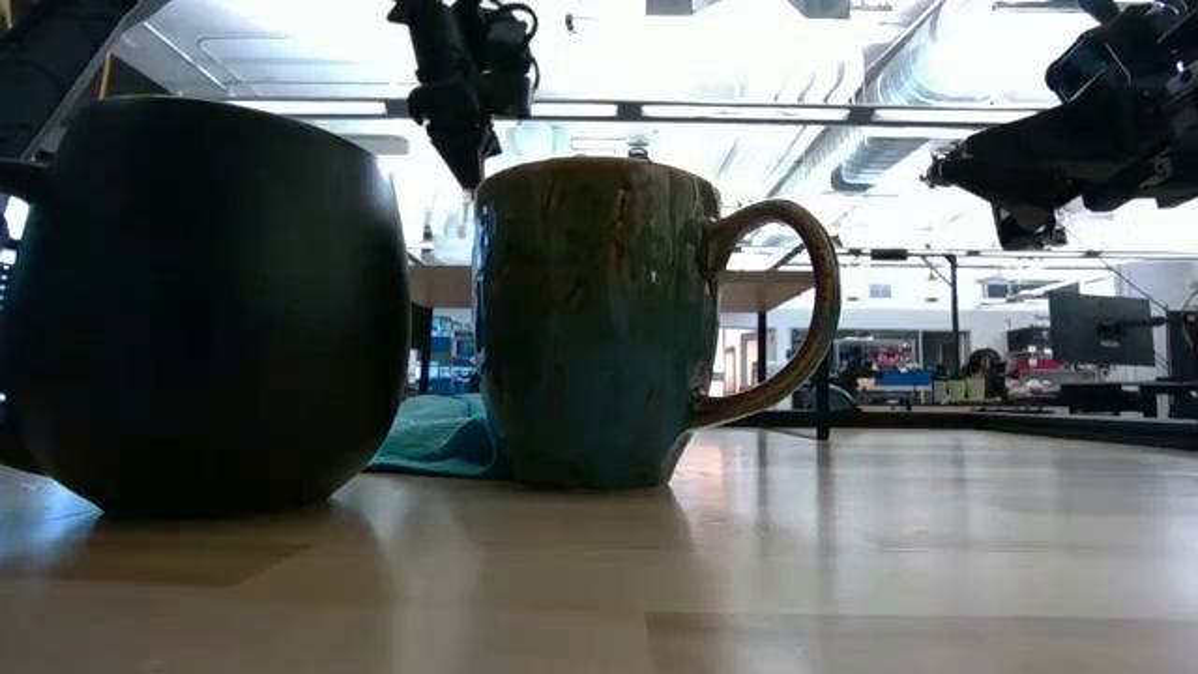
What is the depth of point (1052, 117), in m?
0.355
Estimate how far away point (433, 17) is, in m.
0.623
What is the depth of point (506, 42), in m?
0.680
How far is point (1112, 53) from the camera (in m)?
0.374
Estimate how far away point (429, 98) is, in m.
0.562
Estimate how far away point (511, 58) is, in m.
0.696
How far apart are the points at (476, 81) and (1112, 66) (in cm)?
51.7
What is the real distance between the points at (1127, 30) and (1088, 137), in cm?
8.0
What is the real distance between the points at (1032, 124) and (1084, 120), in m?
0.028
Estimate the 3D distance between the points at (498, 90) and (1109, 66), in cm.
49.8
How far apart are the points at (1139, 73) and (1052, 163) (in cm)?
8.6
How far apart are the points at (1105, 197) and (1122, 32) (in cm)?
9.8
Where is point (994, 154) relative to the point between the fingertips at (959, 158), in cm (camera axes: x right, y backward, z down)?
0.8, 2.1, 0.4
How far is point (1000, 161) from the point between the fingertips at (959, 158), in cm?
2.4
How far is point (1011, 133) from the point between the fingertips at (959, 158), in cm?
3.0
